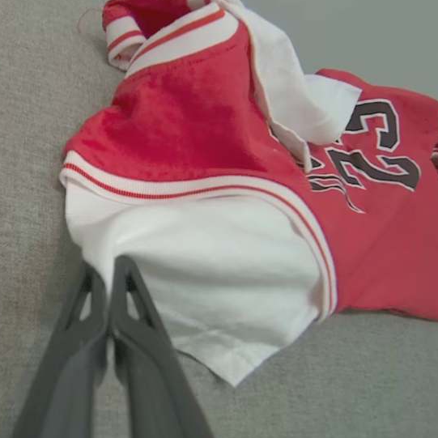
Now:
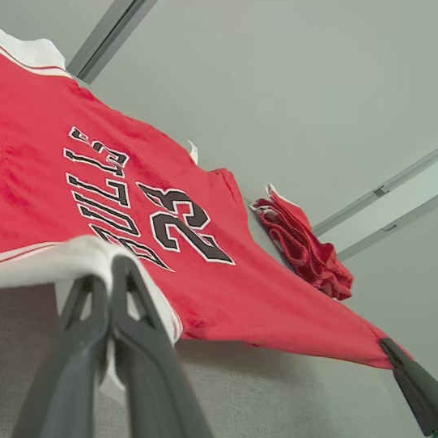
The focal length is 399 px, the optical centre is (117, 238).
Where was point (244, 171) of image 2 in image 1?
hidden
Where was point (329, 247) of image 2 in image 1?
out of view
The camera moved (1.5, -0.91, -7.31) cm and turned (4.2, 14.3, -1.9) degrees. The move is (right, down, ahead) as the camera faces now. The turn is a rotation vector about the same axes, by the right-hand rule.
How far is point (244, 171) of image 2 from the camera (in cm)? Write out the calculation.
Match in image 1: hidden, so can't triangulate
Depth by eye ≈ 111.5 cm
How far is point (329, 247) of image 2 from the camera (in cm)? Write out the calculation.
Match in image 1: out of view, so can't triangulate
Depth by eye ≈ 53.7 cm
